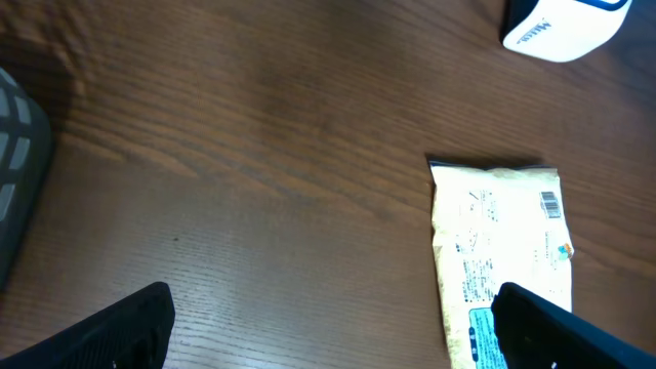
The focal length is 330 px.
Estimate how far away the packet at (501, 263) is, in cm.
28.6
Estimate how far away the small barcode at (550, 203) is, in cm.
30.5
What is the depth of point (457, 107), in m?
0.332
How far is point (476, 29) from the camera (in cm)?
33.7
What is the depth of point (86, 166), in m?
0.265
